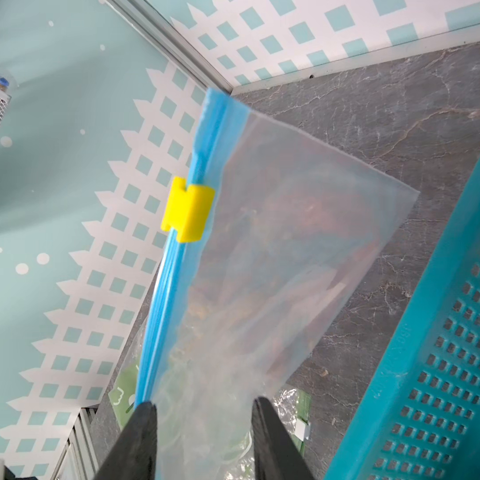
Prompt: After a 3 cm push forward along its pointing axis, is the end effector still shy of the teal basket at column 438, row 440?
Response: Yes

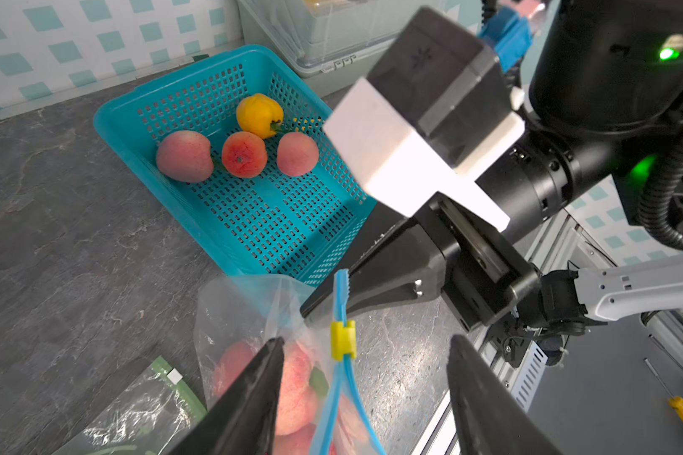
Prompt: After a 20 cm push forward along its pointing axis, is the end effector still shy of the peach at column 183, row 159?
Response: Yes

